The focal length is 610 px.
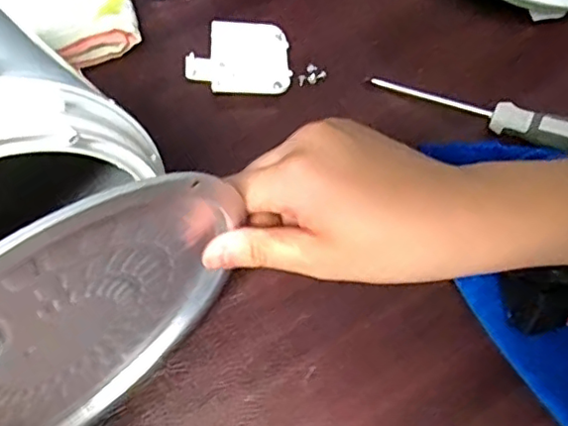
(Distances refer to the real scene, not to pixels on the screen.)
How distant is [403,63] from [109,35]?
0.277 m

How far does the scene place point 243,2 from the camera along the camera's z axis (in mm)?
647

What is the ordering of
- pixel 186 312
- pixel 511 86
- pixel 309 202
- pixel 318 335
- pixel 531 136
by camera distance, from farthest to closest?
1. pixel 511 86
2. pixel 531 136
3. pixel 318 335
4. pixel 186 312
5. pixel 309 202

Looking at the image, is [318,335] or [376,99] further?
[376,99]

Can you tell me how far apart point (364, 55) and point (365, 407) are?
36.3 cm

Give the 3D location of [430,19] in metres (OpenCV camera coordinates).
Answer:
(0.137, -0.181, 0.575)

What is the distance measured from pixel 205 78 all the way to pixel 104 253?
0.286m

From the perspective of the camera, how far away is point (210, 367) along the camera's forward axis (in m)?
0.365

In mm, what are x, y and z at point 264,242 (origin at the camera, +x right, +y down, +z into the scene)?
(-9, 13, 273)

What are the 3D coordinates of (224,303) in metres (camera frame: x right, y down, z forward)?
(-0.038, 0.057, 0.387)

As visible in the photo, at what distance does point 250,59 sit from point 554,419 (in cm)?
33.4

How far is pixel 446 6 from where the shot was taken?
22.14 inches

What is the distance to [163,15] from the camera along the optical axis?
53.8 centimetres

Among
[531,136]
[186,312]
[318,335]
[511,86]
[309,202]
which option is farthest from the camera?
[511,86]

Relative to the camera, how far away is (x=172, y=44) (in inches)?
20.05

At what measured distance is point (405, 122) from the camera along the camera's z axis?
1.572 feet

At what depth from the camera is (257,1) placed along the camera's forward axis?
644 mm

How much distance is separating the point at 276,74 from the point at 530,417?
0.984 feet

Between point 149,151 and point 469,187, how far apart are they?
0.146 m

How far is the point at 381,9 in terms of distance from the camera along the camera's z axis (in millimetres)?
590

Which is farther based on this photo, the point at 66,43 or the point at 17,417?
the point at 66,43

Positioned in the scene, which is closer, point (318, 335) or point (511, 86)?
point (318, 335)

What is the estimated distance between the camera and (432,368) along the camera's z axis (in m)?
0.369
